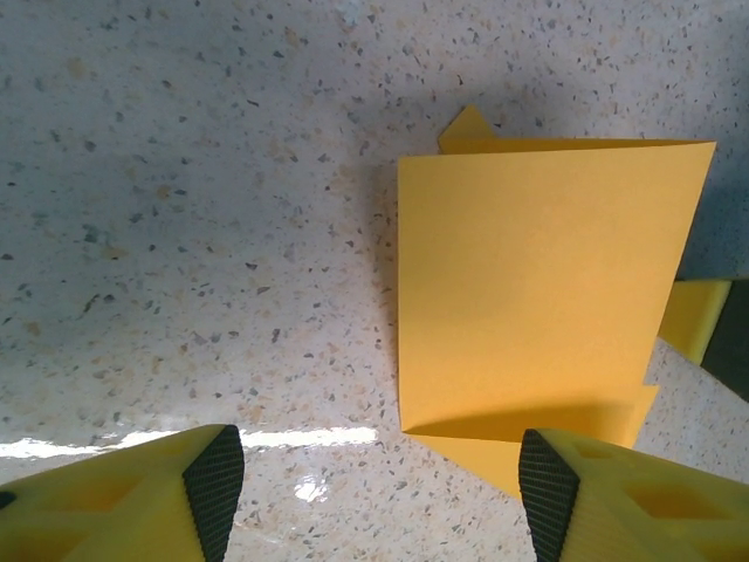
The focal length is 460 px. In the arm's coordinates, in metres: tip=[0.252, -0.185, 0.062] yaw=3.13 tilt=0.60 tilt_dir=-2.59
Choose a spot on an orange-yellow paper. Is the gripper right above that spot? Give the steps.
Orange-yellow paper: pixel (542, 245)
Where the gripper would land: (293, 367)
Error right in the image ≈ 0.068 m
Error up in the image ≈ 0.037 m
Image right, in the arm's axes = (cos(yaw), sin(yaw)) = (cos(3.13), sin(3.13)) = (-1.000, 0.012)
Image up, in the arm's axes = (-sin(yaw), cos(yaw)) = (-0.012, -1.000)
Move = error right · image right + error up · image up = 0.068 · (-1.000, 0.012) + 0.037 · (-0.012, -1.000) = (-0.068, -0.036) m
New position = tip + move = (0.252, -0.185) + (-0.068, -0.036) = (0.184, -0.221) m
Distance to move = √((-0.068)² + (-0.036)²) = 0.077 m
Lined up (within 0.02 m)? 0.077 ≥ 0.02, so no
